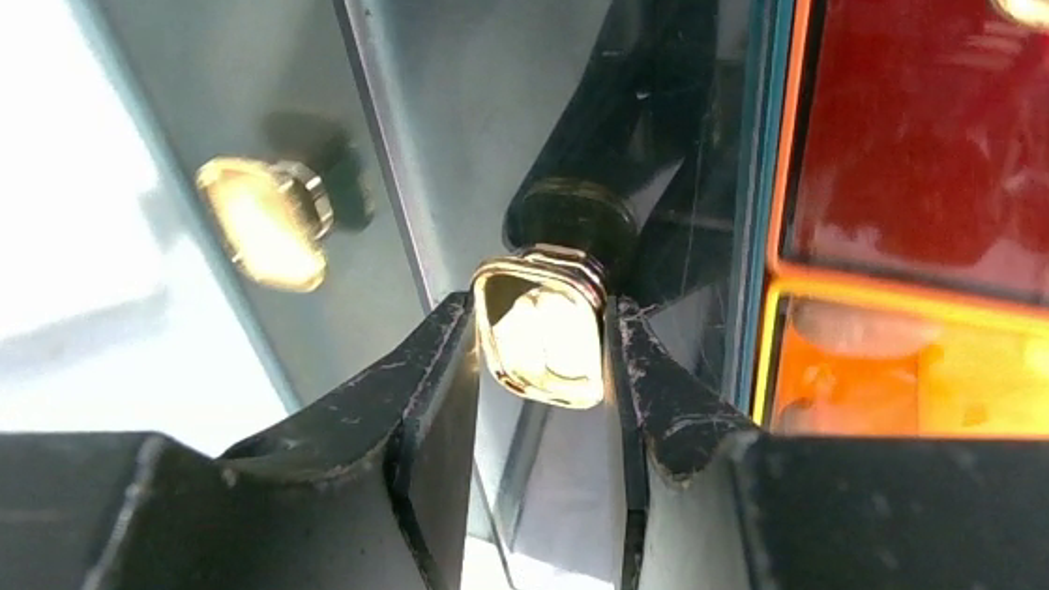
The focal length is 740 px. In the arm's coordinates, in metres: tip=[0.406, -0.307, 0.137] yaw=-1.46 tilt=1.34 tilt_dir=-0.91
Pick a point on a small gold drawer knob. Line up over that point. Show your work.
Small gold drawer knob: pixel (274, 214)
Going straight down, the gripper lands at: (83, 254)
Offset right in the picture ≈ 0.012 m
Offset up in the picture ≈ 0.011 m
Picture right, in the arm's axes = (cos(yaw), sin(yaw)) = (cos(-1.46), sin(-1.46)) = (0.111, -0.994)
Picture up, in the arm's axes = (-sin(yaw), cos(yaw)) = (0.994, 0.111)
Move = offset right * picture right + offset up * picture up = 0.012 * (0.111, -0.994) + 0.011 * (0.994, 0.111) = (0.012, -0.011) m
Target = tip + move = (0.406, -0.307) + (0.012, -0.011) = (0.418, -0.318) m
Distance to move = sqrt(0.012^2 + (-0.011)^2) = 0.016 m
Already lined up (within 0.02 m)? 0.016 < 0.02, so yes
